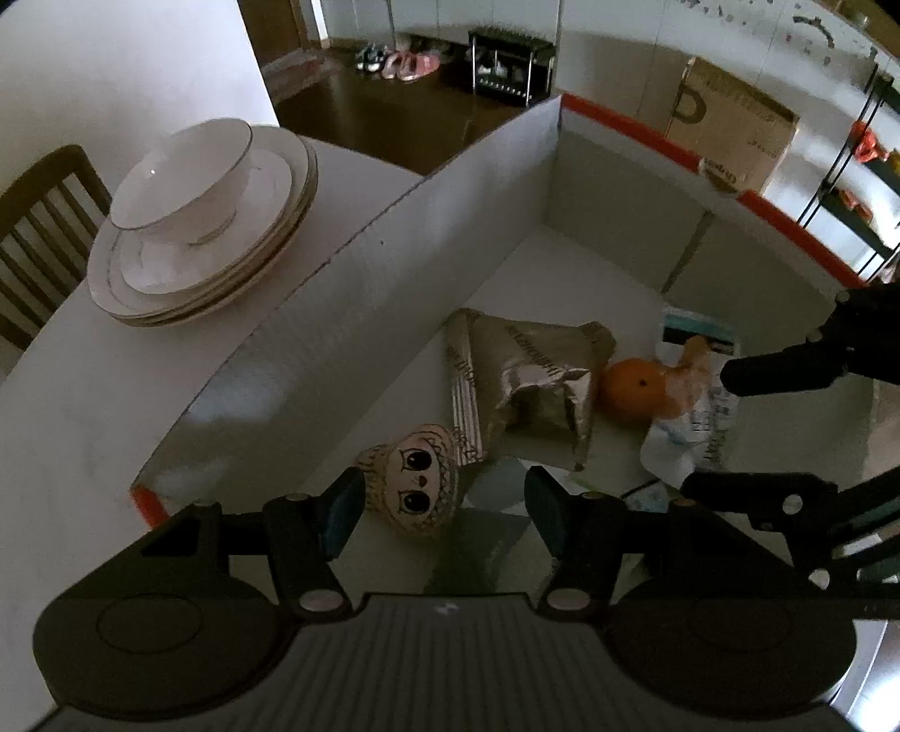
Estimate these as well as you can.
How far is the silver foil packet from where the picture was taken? From where the picture was taken, the silver foil packet is about 18.9 cm away.
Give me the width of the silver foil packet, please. The real-world width of the silver foil packet is close to 7.5 cm.
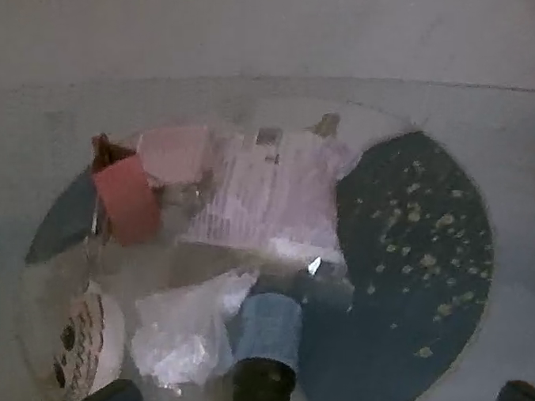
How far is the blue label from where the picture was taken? From where the picture was taken, the blue label is about 23.4 cm away.
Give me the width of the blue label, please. The real-world width of the blue label is close to 2.4 cm.
